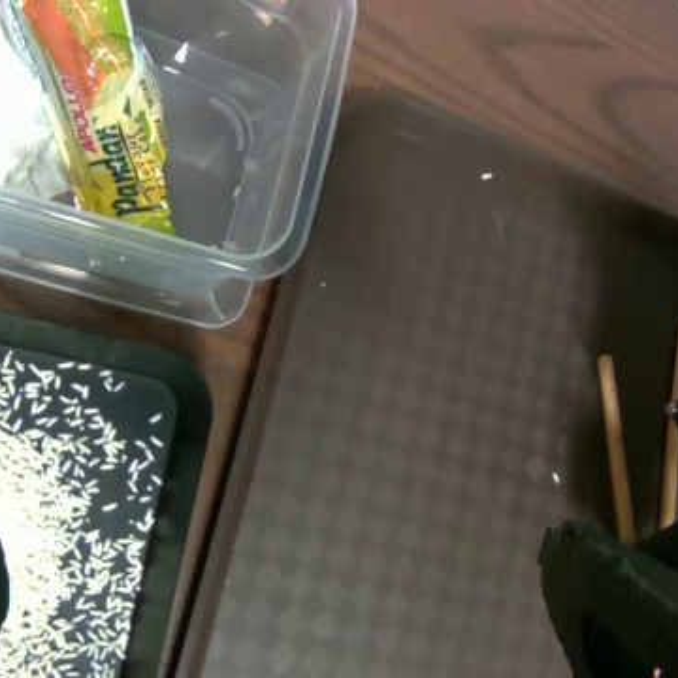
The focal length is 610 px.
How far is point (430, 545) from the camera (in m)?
0.326
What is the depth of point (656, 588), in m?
0.071
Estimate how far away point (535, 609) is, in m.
0.338
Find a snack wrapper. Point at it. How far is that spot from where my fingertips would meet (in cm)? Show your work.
Where the fingertips would meet: pixel (264, 556), depth ~ 9.5 cm
Snack wrapper: pixel (70, 36), depth ~ 25.6 cm
Forward = object depth - fingertip depth = 25.6 - 9.5 = 16.1 cm
Right of the fingertips ~ -8.3 cm
Down from the fingertips ~ -16.1 cm
Straight-line distance = sqrt(forward**2 + right**2 + down**2) = sqrt(16.1**2 + (-8.3)**2 + (-16.1)**2) = 24.2 cm
